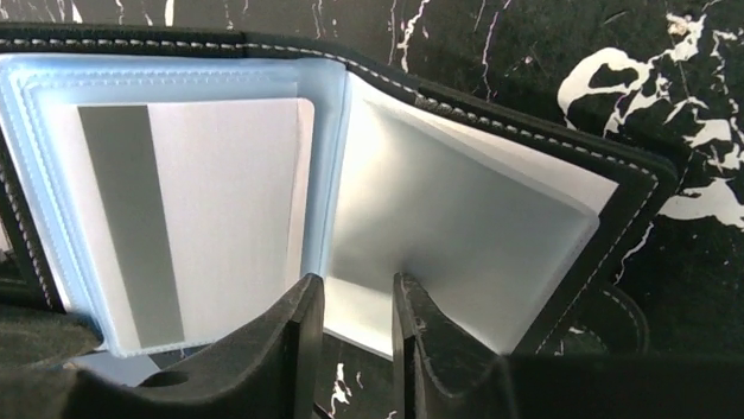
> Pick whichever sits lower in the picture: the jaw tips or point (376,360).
In the picture, point (376,360) appears lower than the jaw tips.
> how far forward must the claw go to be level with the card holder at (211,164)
10 mm.
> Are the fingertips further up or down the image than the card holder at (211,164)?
The fingertips are further down in the image.
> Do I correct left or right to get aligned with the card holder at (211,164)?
For the card holder at (211,164), it's left.
